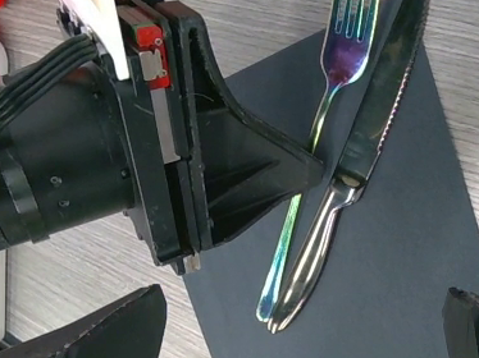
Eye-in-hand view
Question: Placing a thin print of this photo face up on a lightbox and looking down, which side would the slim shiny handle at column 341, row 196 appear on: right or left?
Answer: right

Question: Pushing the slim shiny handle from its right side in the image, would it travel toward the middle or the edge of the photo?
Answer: the middle

